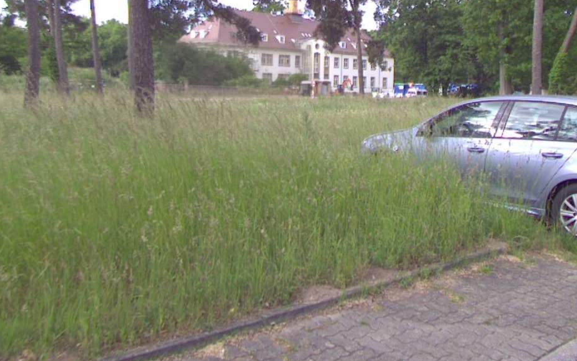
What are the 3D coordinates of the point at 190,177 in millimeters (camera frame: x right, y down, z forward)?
(-769, -32, 4930)

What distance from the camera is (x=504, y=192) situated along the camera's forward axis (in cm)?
623

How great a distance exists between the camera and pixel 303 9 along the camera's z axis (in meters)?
12.2

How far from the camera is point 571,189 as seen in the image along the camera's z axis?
633 cm

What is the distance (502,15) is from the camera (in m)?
51.7

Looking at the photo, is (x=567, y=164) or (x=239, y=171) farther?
(x=567, y=164)

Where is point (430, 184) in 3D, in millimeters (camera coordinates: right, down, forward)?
(1320, 27, 5794)

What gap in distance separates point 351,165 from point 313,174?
2.59ft

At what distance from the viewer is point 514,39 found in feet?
179

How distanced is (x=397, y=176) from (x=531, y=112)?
2.17m

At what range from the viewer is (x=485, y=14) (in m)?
54.5

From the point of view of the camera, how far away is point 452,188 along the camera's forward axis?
603 centimetres

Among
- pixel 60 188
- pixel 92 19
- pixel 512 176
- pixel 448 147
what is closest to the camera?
pixel 60 188

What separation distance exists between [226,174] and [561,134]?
3.93 meters

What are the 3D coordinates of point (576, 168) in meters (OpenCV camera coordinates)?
(2.91, -0.12, 6.26)

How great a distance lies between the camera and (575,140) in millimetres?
6329

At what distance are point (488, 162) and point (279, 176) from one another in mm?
2480

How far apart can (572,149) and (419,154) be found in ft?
5.37

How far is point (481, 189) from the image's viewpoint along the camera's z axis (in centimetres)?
633

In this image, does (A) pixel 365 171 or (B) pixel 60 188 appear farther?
(A) pixel 365 171

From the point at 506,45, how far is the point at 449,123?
5197 centimetres

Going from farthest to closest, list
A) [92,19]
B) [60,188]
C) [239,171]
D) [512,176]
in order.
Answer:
[92,19]
[512,176]
[239,171]
[60,188]

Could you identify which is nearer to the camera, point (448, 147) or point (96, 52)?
point (448, 147)
